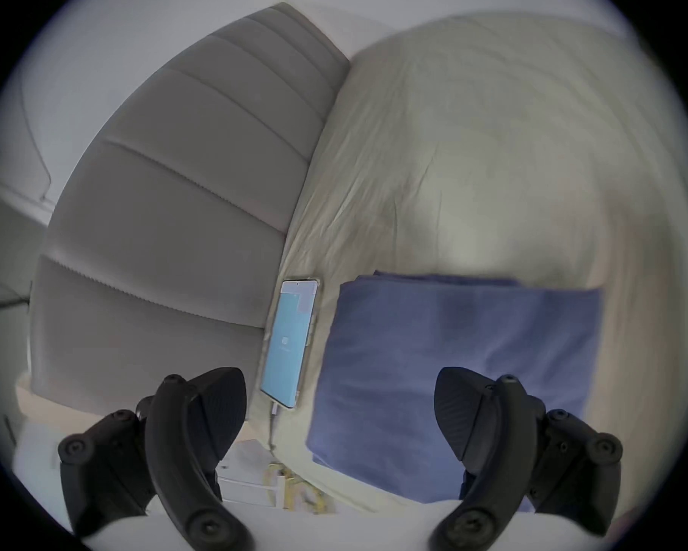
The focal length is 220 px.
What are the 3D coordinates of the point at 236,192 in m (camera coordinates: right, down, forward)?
(-0.157, -0.122, 0.277)

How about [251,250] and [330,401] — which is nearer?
[330,401]

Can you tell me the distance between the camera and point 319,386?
193 mm

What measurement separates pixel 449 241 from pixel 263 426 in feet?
1.185

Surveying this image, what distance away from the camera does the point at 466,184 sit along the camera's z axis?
0.193 m

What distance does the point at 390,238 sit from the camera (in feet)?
0.771

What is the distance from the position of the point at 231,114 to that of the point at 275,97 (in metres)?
0.120

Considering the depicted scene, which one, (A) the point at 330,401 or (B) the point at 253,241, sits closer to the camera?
(A) the point at 330,401

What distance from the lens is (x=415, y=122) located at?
0.257m

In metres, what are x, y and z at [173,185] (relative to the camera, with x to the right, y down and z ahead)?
(-0.214, -0.114, 0.199)

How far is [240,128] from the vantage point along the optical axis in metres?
0.268

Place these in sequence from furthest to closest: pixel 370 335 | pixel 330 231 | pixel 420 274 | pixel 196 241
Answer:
pixel 330 231
pixel 196 241
pixel 420 274
pixel 370 335

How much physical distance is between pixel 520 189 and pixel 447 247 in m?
0.101

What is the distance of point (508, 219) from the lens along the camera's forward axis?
0.159 meters

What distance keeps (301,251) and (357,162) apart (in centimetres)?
16.5

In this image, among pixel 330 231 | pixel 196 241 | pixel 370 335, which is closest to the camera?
pixel 370 335

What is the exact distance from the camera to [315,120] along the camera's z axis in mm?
401

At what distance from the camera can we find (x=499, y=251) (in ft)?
0.524

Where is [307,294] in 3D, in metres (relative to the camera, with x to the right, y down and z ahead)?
(-0.046, 0.025, 0.274)

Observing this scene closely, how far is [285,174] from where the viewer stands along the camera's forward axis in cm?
35.0

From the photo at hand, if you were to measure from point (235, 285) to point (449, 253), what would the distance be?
0.271 metres

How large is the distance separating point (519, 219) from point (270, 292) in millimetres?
341

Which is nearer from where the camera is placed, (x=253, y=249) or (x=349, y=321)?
(x=349, y=321)
